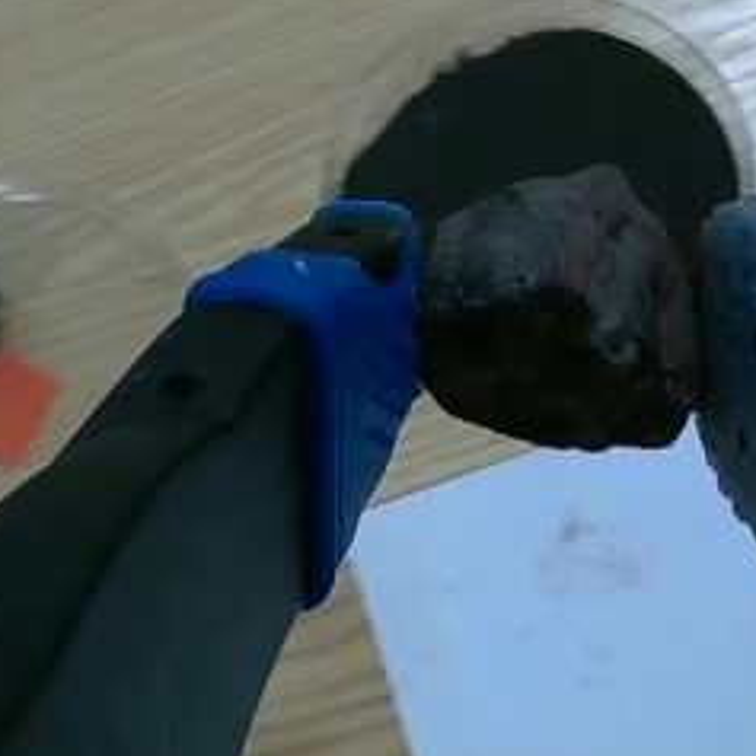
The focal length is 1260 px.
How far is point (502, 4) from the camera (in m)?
0.282
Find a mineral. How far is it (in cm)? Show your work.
Pixel: (563, 307)
Opposite edges: (419, 307), (696, 307)
Span in the image = 696 - 419 = 277 px
True span: about 3.1 cm
Depth = focal length * true span / span in the image = 1260 * 3.1 / 277 = 14.1 cm
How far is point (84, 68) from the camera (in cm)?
28.8
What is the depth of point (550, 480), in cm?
24.6
